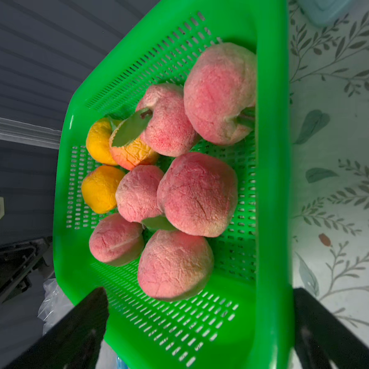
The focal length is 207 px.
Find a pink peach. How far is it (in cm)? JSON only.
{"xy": [175, 265], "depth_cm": 16.2}
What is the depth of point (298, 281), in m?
0.172
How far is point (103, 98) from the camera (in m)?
0.274
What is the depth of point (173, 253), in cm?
16.5
